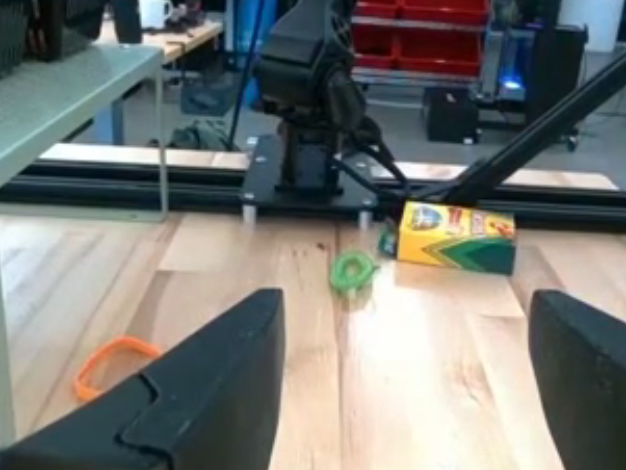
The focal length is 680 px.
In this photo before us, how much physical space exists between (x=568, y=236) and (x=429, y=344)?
25.1cm

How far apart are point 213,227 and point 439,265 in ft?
0.663

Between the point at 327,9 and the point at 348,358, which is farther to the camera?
the point at 327,9

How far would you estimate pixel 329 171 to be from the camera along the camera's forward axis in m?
0.635

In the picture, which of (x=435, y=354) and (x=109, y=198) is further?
(x=109, y=198)

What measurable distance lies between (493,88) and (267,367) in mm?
3872

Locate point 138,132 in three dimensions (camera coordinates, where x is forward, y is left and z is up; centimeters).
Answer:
(286.0, 72.9, 43.4)

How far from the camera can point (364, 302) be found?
49.5cm

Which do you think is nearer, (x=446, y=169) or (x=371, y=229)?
(x=371, y=229)

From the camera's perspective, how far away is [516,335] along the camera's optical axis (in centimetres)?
46.4

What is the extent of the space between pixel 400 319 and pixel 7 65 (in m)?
0.311

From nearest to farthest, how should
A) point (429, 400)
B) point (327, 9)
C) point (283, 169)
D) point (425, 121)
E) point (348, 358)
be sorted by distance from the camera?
1. point (429, 400)
2. point (348, 358)
3. point (327, 9)
4. point (283, 169)
5. point (425, 121)

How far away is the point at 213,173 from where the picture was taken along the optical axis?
2.229ft

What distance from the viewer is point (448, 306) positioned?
497mm

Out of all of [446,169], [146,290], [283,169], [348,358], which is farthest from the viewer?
[446,169]

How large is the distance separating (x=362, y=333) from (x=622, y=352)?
382mm

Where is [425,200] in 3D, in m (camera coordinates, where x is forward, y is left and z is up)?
(0.640, -0.108, 0.033)

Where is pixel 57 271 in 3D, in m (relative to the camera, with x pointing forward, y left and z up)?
(0.521, 0.192, -0.027)

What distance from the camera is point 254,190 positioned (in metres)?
0.630

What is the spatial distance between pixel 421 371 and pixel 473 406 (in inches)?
1.67

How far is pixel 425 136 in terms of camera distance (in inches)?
137.23

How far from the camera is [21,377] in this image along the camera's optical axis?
15.86 inches

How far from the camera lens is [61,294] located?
492 mm
